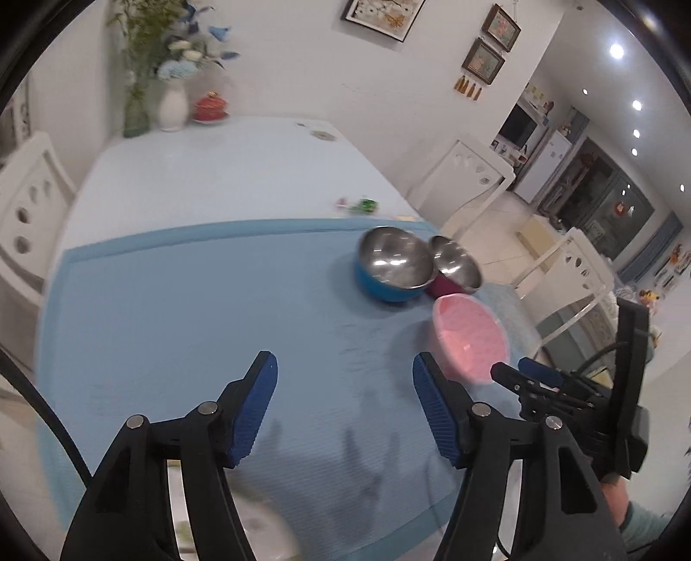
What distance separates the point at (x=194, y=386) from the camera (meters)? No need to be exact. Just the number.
0.23
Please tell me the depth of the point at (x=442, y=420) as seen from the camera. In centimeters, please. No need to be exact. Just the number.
8
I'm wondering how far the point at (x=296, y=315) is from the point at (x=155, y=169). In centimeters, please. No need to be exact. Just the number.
46
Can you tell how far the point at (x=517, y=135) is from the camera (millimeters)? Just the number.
3210
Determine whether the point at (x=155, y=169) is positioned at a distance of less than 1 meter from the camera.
yep
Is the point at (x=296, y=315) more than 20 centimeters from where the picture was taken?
yep
